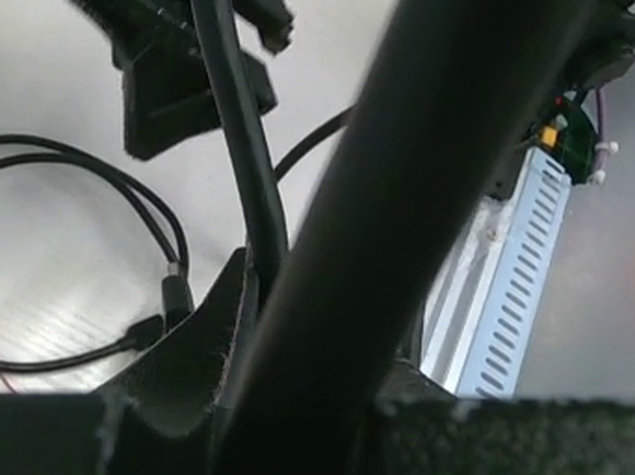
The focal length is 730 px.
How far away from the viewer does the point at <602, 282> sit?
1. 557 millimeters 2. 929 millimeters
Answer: 1
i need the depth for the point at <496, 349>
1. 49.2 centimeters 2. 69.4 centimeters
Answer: 1
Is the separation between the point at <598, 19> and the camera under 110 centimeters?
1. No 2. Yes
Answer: 2
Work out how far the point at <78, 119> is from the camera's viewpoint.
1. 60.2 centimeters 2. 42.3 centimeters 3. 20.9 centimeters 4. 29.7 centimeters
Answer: 2
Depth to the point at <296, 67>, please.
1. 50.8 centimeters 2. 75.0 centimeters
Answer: 1
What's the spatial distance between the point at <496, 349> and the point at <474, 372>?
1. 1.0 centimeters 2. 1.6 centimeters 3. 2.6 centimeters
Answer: 3
